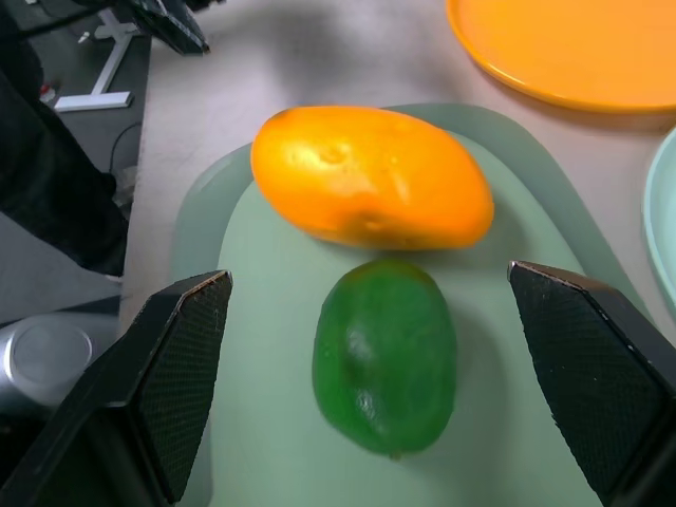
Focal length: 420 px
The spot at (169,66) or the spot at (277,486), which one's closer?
spot at (277,486)
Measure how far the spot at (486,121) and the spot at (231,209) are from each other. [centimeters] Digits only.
15.3
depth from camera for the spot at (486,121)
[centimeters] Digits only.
23.8
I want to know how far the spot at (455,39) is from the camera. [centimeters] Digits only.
27.6
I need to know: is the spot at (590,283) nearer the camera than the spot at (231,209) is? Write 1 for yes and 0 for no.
1
